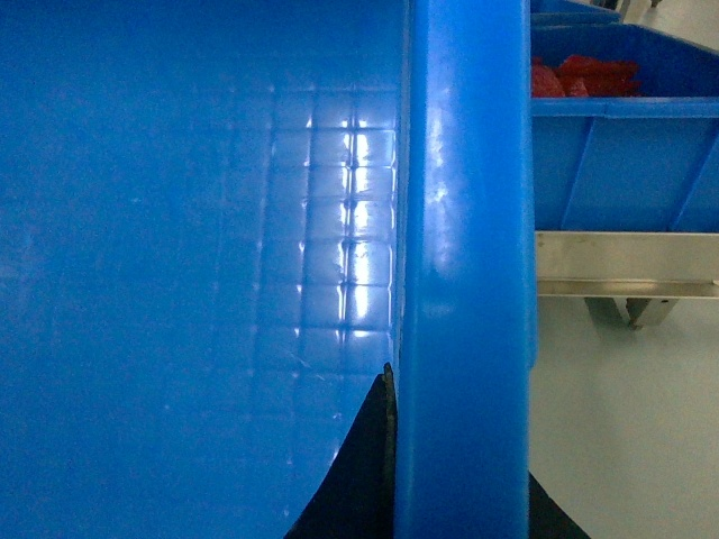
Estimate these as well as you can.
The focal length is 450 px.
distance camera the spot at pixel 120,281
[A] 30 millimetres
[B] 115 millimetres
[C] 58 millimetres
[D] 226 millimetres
D
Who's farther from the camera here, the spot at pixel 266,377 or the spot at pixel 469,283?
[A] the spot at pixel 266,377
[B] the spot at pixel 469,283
A
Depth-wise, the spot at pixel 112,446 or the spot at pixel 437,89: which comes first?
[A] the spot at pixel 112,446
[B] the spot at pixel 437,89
B
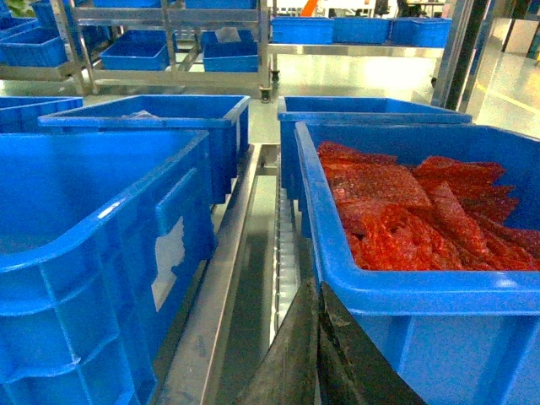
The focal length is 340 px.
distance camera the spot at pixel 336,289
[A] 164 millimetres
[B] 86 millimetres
A
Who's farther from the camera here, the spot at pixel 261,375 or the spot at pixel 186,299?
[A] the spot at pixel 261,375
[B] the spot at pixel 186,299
B
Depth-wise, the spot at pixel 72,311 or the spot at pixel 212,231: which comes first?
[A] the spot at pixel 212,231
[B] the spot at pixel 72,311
B
